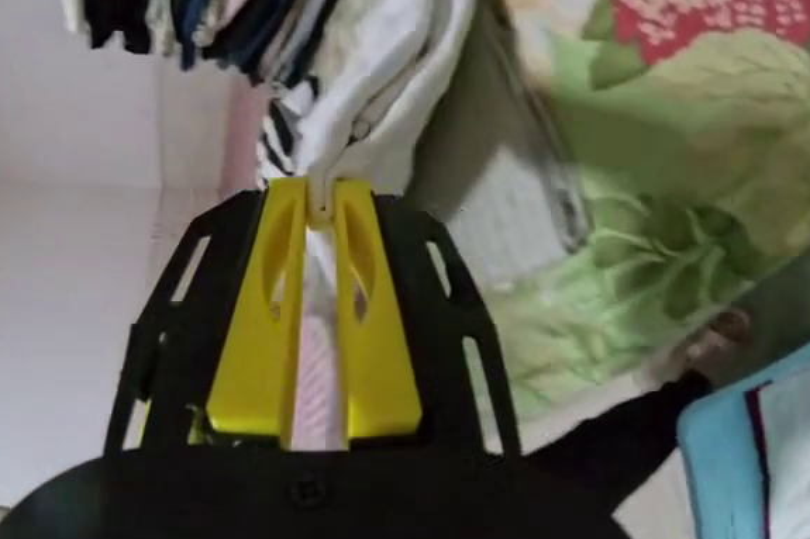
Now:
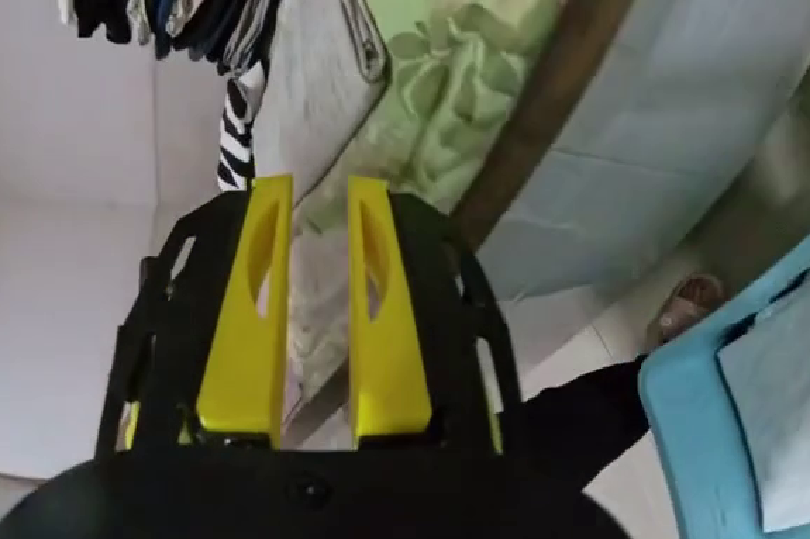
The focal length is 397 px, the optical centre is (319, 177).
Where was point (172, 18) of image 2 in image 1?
[201, 27]
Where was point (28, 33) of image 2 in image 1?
[22, 15]
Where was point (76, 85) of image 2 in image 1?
[75, 69]
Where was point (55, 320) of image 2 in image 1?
[61, 313]
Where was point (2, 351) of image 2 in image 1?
[8, 347]
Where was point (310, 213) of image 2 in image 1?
hidden
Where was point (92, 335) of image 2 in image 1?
[100, 328]
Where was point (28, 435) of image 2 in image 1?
[41, 433]
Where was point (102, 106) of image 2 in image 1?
[102, 90]
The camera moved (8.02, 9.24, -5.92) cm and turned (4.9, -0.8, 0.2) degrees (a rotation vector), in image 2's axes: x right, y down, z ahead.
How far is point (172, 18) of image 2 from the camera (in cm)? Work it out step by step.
Same point in image 1: (201, 27)
Lens distortion: too large to triangulate
Depth ≈ 56.0 cm
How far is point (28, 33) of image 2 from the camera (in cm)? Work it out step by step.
Same point in image 1: (22, 15)
Lens distortion: too large to triangulate
Depth ≈ 143.7 cm
